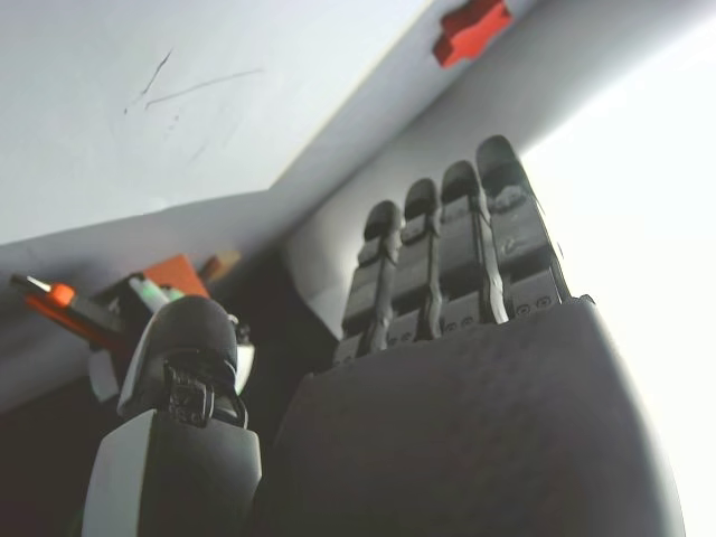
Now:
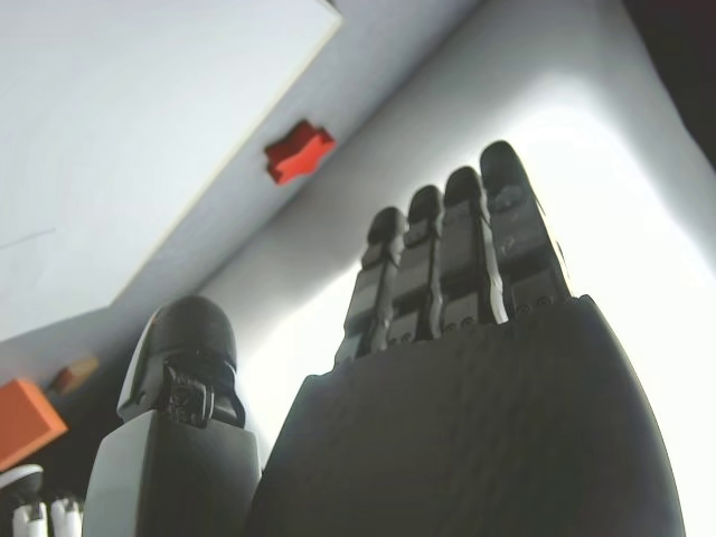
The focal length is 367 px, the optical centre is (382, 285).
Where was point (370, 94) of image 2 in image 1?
out of view
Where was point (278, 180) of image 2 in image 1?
[442, 62]
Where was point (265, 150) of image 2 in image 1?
[442, 20]
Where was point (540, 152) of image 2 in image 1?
out of view
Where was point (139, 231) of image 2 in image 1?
[317, 99]
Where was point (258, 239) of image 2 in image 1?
[394, 146]
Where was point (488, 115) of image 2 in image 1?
out of view
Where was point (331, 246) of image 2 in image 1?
[473, 153]
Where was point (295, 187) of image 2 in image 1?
[445, 83]
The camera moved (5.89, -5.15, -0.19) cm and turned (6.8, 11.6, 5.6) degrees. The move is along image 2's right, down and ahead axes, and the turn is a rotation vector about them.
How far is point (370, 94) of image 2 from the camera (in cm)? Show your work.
In image 1: out of view, so can't triangulate
Depth: about 31.6 cm
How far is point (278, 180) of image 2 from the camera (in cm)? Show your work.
In image 1: (442, 62)
Lens distortion: small
With the camera's turn undone = (442, 62) rotated by (-6.8, -11.6, -5.6) degrees = (347, 118)
Shift in x = 347 - 278 = 69 px
Pixels from centre = 347 - 382 = -35 px
Depth = (focal length * move right - pixels from centre * move ahead) / shift = (367 * 5.89 - (-35) * (-0.19)) / 69 = (2161.63 - 6.65) / 69 = 2154.98 / 69 = 31.2 cm
